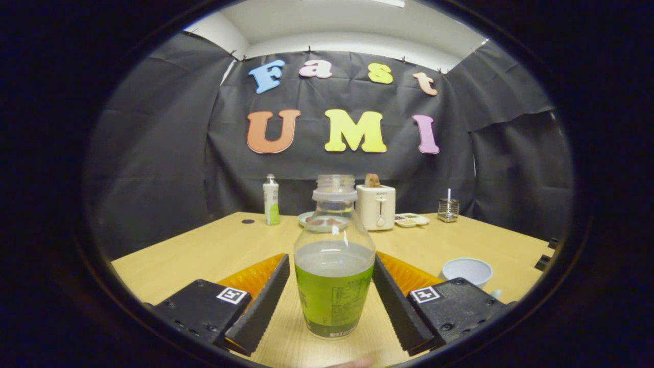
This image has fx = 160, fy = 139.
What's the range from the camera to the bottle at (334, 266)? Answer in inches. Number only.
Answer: 3.7
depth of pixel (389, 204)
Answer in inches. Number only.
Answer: 21.1
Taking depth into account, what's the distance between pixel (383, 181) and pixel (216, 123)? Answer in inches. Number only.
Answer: 40.8
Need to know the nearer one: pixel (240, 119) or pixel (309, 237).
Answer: pixel (309, 237)
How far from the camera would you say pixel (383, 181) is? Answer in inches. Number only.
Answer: 33.4
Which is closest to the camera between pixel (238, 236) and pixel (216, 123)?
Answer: pixel (238, 236)
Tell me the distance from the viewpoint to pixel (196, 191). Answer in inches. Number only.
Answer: 25.6
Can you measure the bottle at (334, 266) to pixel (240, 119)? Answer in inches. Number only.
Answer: 40.4
